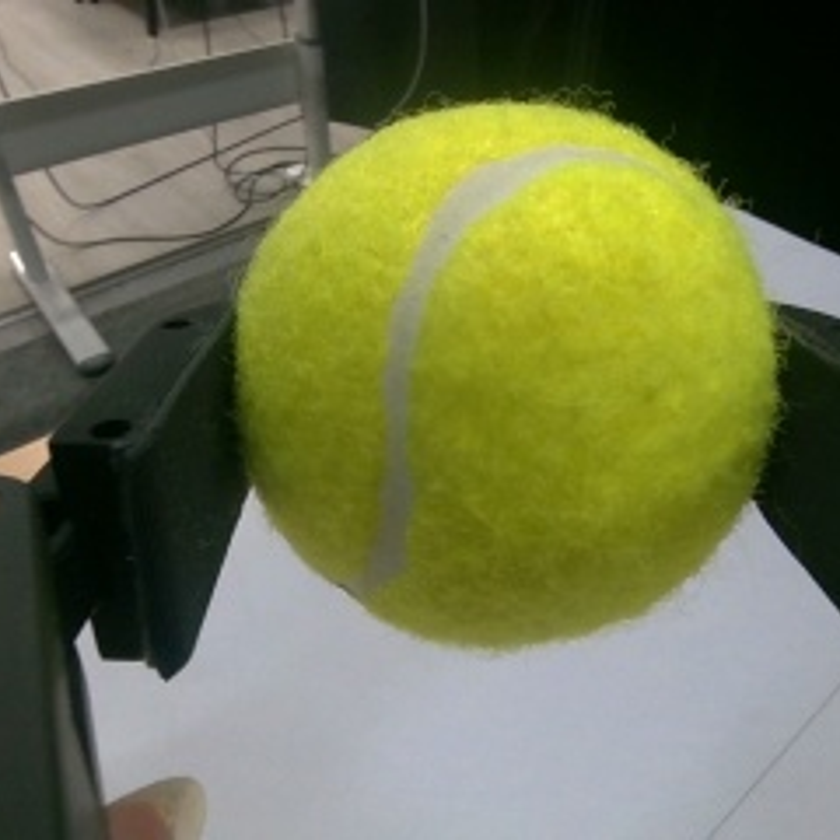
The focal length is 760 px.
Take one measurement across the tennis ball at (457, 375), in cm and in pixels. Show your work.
Real span ~ 6.5 cm
Edges: (238, 382), (773, 366)
Span in the image = sqrt((773 - 238)**2 + (382 - 366)**2) = 535 px
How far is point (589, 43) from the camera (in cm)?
150.2
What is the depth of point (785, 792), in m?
0.298
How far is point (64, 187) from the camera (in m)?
2.126
